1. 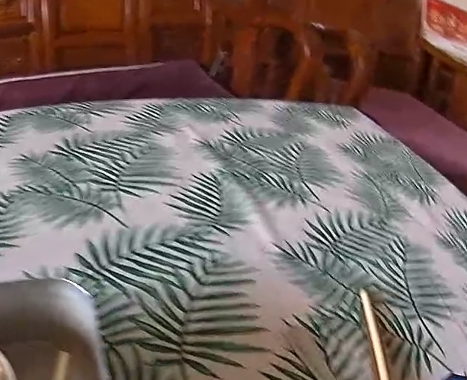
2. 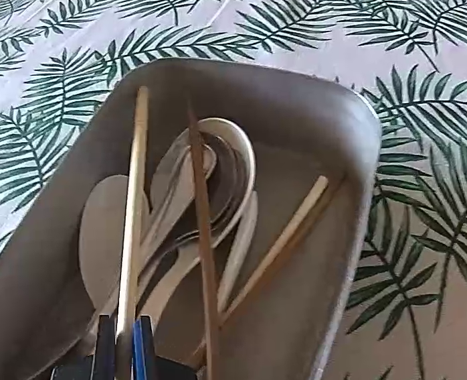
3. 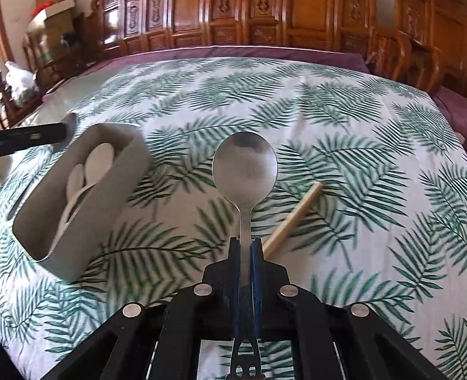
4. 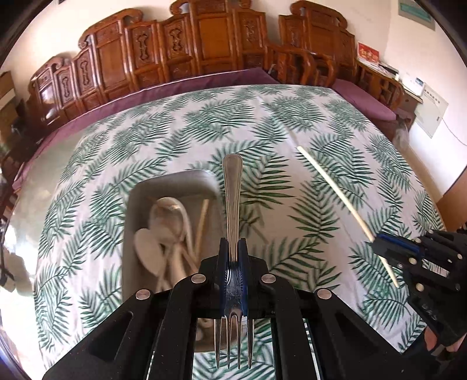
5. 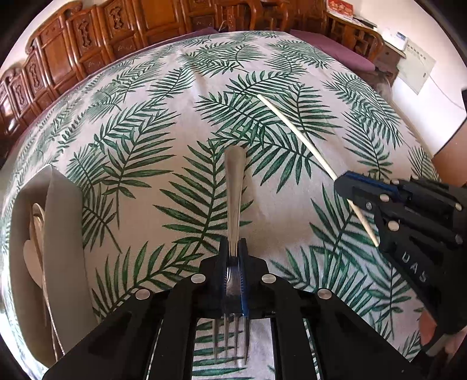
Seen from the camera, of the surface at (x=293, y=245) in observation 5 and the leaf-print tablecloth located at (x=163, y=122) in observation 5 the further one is the leaf-print tablecloth located at (x=163, y=122) in observation 5.
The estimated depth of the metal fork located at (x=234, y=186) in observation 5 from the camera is 147 mm.
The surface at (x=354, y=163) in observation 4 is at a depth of 302 mm.
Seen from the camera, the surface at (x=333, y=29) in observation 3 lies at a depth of 840 mm.
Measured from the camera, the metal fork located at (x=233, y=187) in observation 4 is 152 mm away.
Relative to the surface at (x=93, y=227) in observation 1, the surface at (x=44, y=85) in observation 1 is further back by 639 mm.
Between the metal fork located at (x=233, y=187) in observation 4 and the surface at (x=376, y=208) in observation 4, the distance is 269 mm.
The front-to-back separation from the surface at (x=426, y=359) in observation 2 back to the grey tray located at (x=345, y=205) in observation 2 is 42 mm.
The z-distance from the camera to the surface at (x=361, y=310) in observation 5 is 100 mm.
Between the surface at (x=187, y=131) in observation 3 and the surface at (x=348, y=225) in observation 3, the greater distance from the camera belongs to the surface at (x=187, y=131) in observation 3.
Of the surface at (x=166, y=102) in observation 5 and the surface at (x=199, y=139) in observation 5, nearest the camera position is the surface at (x=199, y=139) in observation 5.
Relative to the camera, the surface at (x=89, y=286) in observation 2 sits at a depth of 168 mm.
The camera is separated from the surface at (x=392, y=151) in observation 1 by 645 mm.
